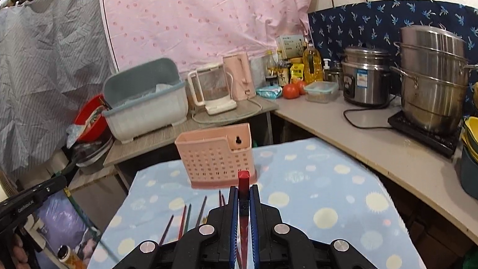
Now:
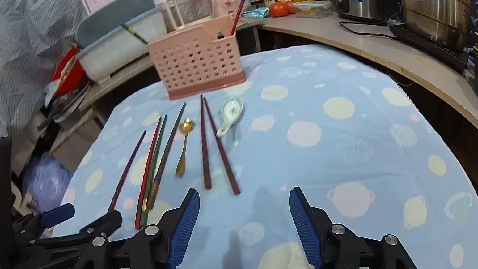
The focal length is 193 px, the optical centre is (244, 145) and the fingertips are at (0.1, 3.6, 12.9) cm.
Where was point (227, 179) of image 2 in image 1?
out of view
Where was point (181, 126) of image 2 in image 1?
[204, 220]
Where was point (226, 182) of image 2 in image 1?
out of view
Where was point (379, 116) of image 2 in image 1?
[356, 224]
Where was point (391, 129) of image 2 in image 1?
[362, 236]
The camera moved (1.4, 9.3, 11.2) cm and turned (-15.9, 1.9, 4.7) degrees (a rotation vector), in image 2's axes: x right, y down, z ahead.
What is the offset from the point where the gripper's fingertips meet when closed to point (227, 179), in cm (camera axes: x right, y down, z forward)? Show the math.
In image 1: out of view, so can't triangulate
Depth: about 22.5 cm
Right of the camera = (x - centre x) * depth / focal length = (227 - 244) * 22.5 / 193 = -2.0 cm
Down from the camera = (y - centre y) * depth / focal length = (179 - 145) * 22.5 / 193 = 4.0 cm
Offset = (right, down, depth) - fingertips = (-2.0, 4.0, 22.5) - (0.1, 3.6, 12.9) = (-2.1, 0.4, 9.6) cm
Would the fingertips close on that exact spot? no
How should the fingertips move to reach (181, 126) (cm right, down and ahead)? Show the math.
In image 1: (204, 220)
Lens distortion: too large to triangulate
Depth: about 31.3 cm
Right of the camera: about -10.7 cm
Down from the camera: about -3.2 cm
Offset = (right, down, depth) - fingertips = (-10.7, -3.2, 31.3) - (0.1, 3.6, 12.9) = (-10.8, -6.8, 18.4) cm
Would the fingertips close on that exact spot? no
